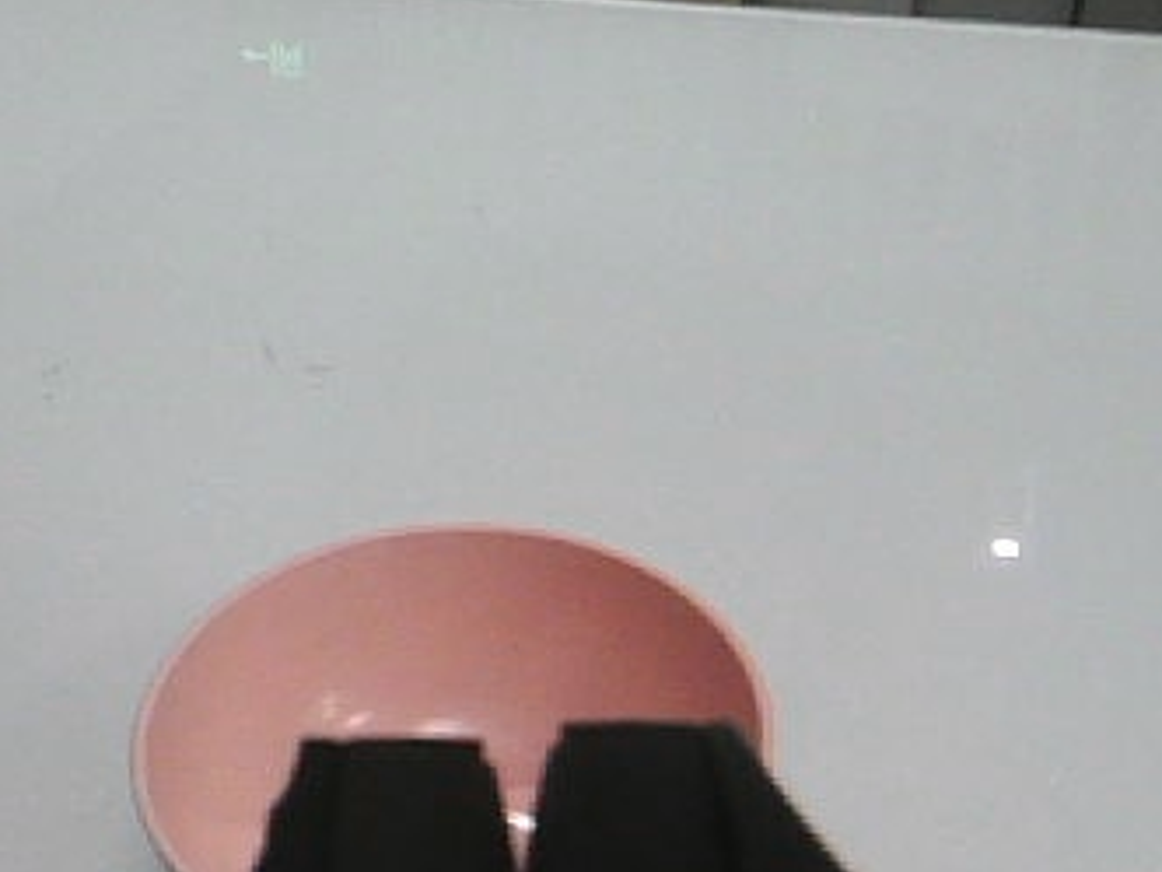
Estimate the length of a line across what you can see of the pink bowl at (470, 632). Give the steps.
Physical size ≈ 13.3 cm
Edge pixels: (133, 765), (717, 619)
Apparent size = sqrt((717 - 133)^2 + (765 - 619)^2) = 602 px
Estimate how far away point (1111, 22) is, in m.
1.243
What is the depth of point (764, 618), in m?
0.482
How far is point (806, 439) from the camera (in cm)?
55.6
